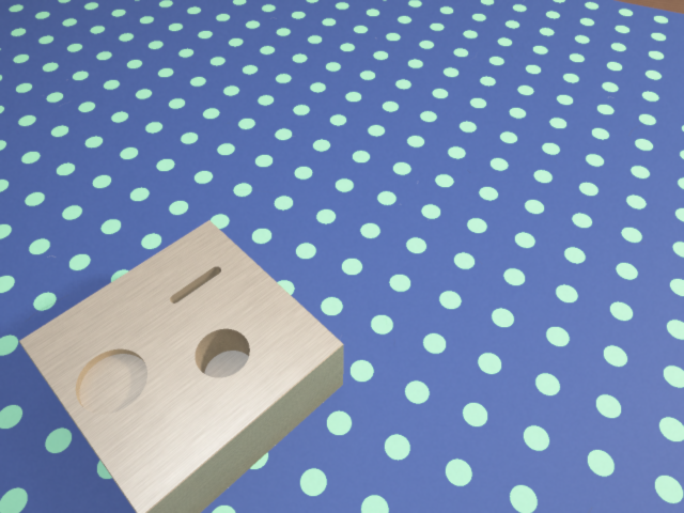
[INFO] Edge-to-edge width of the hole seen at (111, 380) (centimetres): 4cm
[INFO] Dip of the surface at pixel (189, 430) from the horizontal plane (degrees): 0 degrees
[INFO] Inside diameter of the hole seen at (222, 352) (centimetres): 3cm
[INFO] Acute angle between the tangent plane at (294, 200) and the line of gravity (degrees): 90 degrees
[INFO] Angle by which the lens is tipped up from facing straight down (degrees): 37 degrees
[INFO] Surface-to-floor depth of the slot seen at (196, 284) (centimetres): 1cm
